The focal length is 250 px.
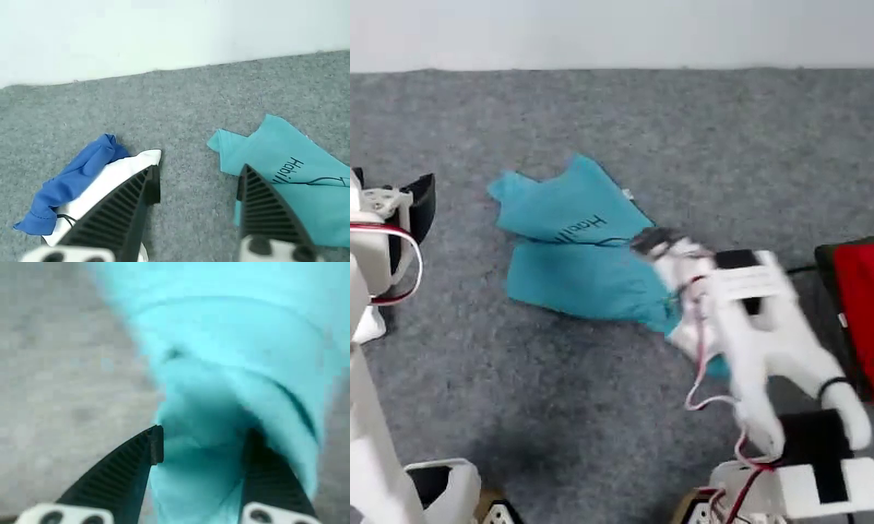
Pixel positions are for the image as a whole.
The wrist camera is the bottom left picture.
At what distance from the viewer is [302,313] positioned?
0.10 m

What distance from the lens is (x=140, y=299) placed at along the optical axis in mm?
108

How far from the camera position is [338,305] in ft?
0.34

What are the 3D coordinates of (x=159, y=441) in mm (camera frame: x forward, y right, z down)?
(118, -10, 23)

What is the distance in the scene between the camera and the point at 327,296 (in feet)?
0.33

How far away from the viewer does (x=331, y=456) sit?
14.4 cm

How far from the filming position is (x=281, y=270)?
0.10 m

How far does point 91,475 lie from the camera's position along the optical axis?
9.1cm

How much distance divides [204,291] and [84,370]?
6.9cm

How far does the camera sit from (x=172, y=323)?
0.11 m

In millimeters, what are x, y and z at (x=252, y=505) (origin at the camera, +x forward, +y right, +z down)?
(75, 22, 34)

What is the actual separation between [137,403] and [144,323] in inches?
1.67

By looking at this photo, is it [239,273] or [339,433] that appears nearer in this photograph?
[239,273]

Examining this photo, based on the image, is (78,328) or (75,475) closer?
(78,328)

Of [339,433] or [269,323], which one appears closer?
[269,323]

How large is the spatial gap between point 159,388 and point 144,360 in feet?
0.05

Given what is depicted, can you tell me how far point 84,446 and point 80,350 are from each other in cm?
5.9
